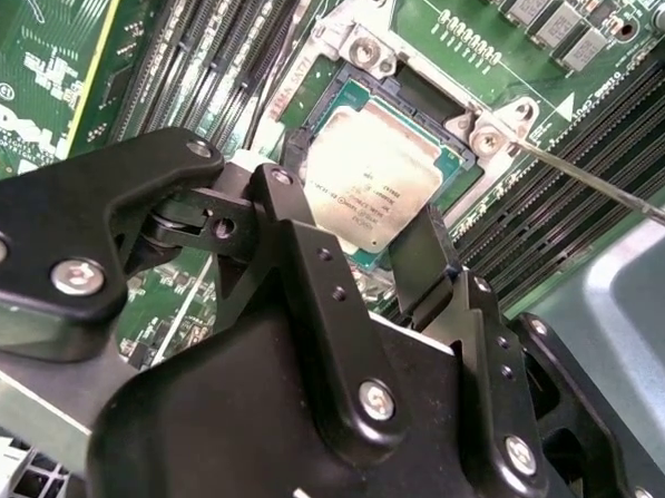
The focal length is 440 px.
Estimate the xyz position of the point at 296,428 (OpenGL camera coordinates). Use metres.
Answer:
(-0.005, -0.026, -0.063)

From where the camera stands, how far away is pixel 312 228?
0.095 m

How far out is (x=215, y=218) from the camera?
0.106 meters

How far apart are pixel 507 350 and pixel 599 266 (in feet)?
0.297

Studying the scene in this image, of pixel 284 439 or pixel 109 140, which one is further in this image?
pixel 109 140

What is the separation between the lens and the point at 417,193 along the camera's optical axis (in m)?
0.144

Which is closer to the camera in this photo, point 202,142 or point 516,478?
point 516,478

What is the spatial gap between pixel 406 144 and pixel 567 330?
92 millimetres

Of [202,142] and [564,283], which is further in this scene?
[564,283]

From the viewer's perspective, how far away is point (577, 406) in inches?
4.03

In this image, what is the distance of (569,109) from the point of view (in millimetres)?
133

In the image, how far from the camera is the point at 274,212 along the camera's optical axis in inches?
3.98

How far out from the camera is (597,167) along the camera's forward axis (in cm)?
14.2

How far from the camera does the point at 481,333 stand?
3.89 inches

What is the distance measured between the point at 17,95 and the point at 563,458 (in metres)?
0.186

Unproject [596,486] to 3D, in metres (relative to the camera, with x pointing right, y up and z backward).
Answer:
(0.053, -0.048, -0.088)

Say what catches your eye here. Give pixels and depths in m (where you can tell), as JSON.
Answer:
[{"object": "thin locking lever", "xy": [600, 182]}, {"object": "cpu", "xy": [372, 182], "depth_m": 0.142}]

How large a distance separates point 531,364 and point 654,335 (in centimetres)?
5.3
